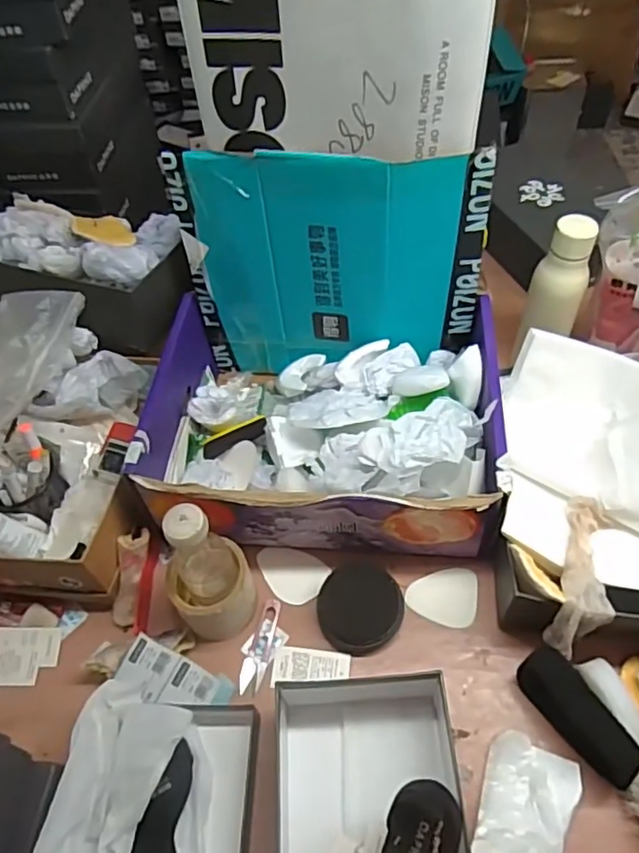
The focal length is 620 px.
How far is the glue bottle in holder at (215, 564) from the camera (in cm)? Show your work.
Edges: (183, 503), (228, 639)
Actual size ≈ 14.7 cm
Size in pixels = √((228 − 183)² + (639 − 503)²) = 143 px
Depth = focal length × actual size / size in pixels = 620 × 14.7 / 143 = 63.7 cm
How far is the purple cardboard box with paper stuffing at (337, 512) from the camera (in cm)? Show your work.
Edges: (138, 425), (502, 425)
Actual size ≈ 44.8 cm
Size in pixels = 502 − 138 = 364 px
Depth = focal length × actual size / size in pixels = 620 × 44.8 / 364 = 76.3 cm
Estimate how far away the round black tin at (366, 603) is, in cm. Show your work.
Edges: (362, 562), (361, 656)
Actual size ≈ 10.3 cm
Size in pixels = √((362 − 361)² + (656 − 562)²) = 94 px
Depth = focal length × actual size / size in pixels = 620 × 10.3 / 94 = 67.9 cm
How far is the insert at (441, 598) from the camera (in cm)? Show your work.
Edges: (404, 598), (477, 598)
Actual size ≈ 8.4 cm
Size in pixels = 477 − 404 = 73 px
Depth = focal length × actual size / size in pixels = 620 × 8.4 / 73 = 71.3 cm
